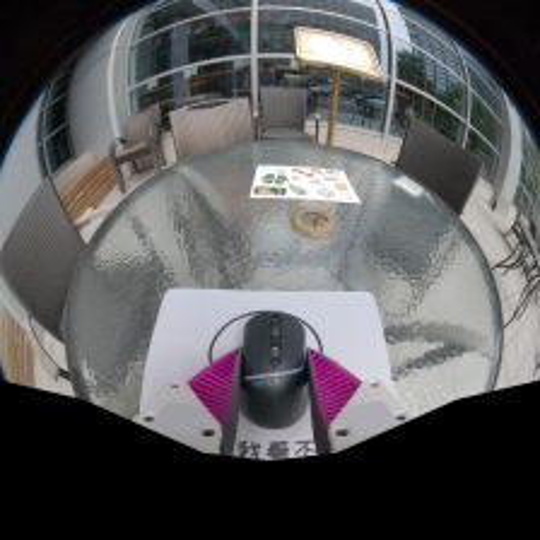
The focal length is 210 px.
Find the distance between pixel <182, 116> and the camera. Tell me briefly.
The depth is 89.0 centimeters.

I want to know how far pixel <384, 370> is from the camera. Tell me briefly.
Around 18.3 centimeters.

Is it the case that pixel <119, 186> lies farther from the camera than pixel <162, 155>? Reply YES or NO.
NO

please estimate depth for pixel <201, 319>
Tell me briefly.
About 22.9 centimeters.

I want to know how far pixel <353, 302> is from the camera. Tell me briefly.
Its depth is about 23.8 centimeters.

